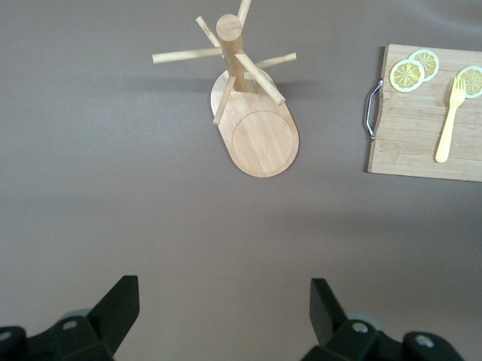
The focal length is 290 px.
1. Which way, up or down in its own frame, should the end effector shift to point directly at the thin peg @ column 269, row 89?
up
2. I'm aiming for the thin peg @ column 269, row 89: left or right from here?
right
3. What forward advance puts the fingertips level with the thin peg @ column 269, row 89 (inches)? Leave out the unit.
5.6
